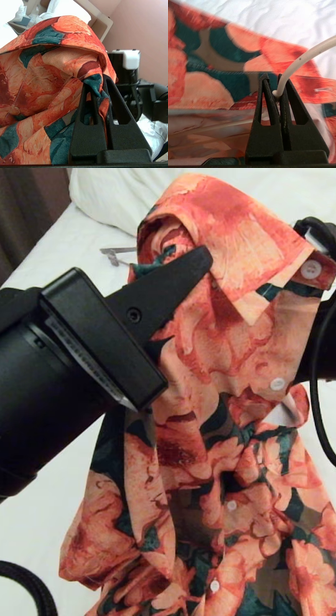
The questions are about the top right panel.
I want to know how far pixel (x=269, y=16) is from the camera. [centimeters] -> Somewhere near 39.0 centimeters.
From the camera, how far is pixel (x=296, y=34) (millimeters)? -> About 358 millimeters.
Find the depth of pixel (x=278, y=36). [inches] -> About 14.5 inches from the camera.
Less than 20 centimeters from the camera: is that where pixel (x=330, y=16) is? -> no
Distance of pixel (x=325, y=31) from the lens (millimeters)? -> It's roughly 336 millimeters from the lens.
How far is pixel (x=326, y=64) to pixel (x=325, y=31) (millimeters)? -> About 81 millimeters, straight-line.
